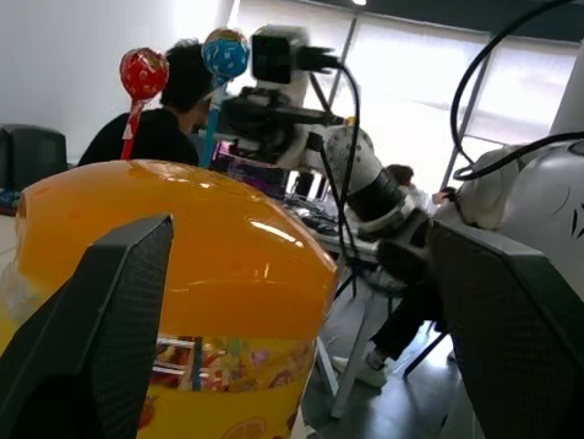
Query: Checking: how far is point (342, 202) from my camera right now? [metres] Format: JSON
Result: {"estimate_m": 0.49}
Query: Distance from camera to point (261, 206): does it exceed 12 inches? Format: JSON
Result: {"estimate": false}
